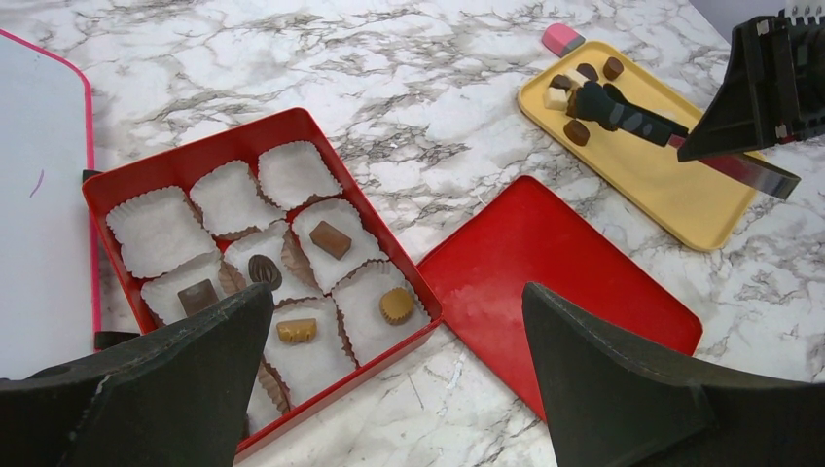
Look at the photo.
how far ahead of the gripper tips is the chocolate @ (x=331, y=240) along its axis 7 inches.
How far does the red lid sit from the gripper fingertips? 13 inches.
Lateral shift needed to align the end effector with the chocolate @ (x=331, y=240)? 3 inches left.
